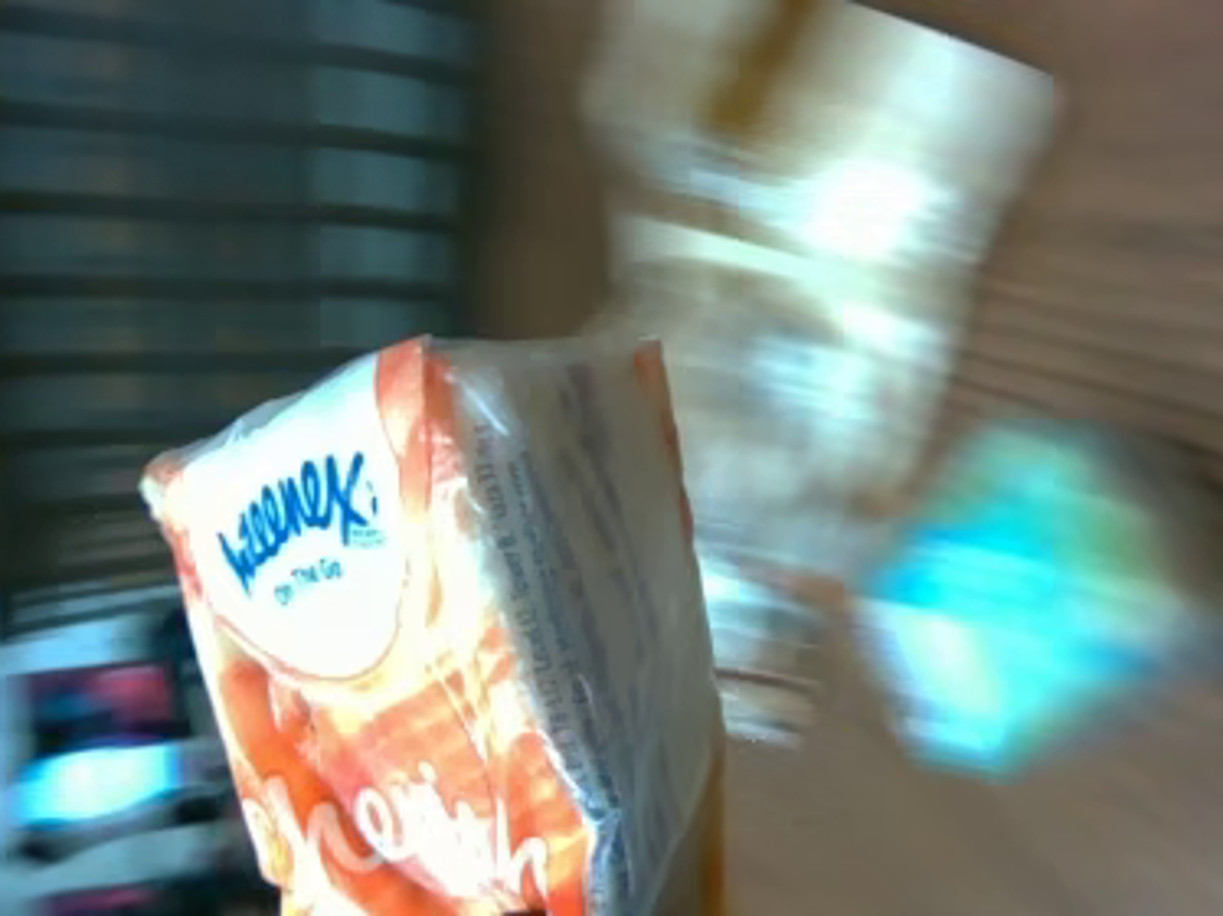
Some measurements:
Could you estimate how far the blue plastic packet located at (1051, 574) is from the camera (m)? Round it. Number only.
0.20
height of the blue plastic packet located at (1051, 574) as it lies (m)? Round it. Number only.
0.03
